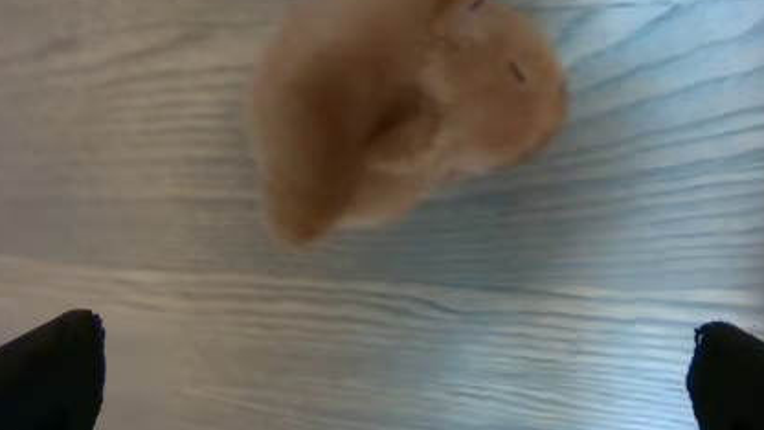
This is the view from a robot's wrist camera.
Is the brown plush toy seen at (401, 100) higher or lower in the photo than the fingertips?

higher

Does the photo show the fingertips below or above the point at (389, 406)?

above

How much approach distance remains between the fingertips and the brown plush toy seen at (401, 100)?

roughly 112 mm

